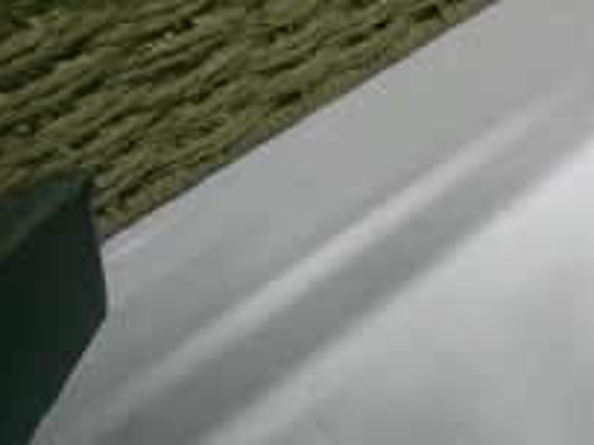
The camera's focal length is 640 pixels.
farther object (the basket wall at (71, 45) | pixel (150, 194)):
pixel (150, 194)
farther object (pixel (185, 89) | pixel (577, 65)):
pixel (577, 65)
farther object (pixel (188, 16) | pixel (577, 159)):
pixel (577, 159)
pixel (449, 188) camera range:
165 mm
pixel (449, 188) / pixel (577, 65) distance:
67 mm
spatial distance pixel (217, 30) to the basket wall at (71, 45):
34 mm
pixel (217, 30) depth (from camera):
144 mm
